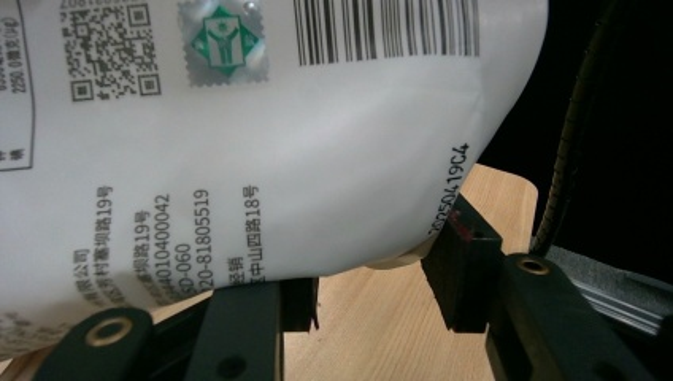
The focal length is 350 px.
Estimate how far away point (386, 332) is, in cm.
20.0
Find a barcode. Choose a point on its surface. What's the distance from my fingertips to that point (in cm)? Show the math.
Where the fingertips would meet: pixel (366, 213), depth ≈ 11.4 cm
Barcode: pixel (351, 30), depth ≈ 6.0 cm
Forward = object depth - fingertip depth = 6.0 - 11.4 = -5.4 cm
Right of the fingertips ≈ -0.7 cm
Down from the fingertips ≈ -3.5 cm
Total distance = √(forward² + right² + down²) = √((-5.4)² + (-0.7)² + (-3.5)²) = 6.5 cm
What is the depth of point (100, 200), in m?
0.06
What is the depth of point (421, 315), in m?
0.21
